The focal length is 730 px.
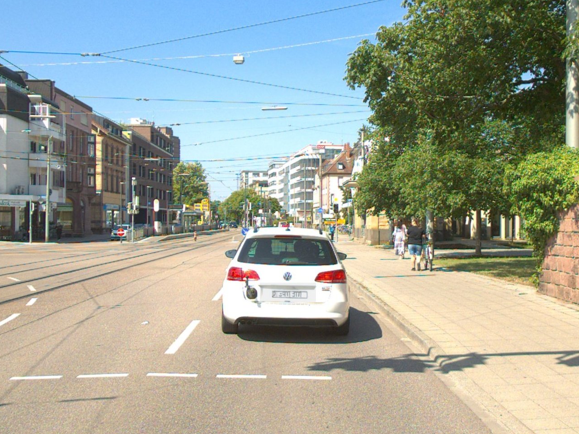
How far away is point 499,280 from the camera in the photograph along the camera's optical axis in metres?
16.3

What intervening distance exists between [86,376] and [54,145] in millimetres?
70299

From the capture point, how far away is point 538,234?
44.6 feet

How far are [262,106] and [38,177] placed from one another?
29.7 meters

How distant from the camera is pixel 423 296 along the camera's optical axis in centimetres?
1395

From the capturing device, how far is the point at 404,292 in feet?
48.4

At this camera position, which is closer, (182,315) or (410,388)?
(410,388)

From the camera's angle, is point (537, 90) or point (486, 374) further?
point (537, 90)

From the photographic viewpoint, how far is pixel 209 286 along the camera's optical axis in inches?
684

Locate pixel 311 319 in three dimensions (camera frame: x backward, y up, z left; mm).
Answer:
(-8986, -1212, -268)

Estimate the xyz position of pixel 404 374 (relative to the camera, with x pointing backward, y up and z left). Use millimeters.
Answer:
(-7319, -1505, -1158)

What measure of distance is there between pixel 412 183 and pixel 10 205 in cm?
4132

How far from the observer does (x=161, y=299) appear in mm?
14513

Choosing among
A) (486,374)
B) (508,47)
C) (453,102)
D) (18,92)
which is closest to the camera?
(486,374)

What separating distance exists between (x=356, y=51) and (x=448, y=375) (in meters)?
12.8

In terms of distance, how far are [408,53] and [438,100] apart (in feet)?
11.0

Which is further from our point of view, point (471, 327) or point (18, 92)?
point (18, 92)

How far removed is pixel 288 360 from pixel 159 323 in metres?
3.75

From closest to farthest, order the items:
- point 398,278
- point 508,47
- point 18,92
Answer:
1. point 508,47
2. point 398,278
3. point 18,92

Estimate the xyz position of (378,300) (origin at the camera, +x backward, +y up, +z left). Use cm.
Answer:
(-1377, -150, -169)

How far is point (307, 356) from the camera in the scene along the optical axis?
326 inches

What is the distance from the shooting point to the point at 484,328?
31.8ft

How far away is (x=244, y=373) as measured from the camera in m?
7.28
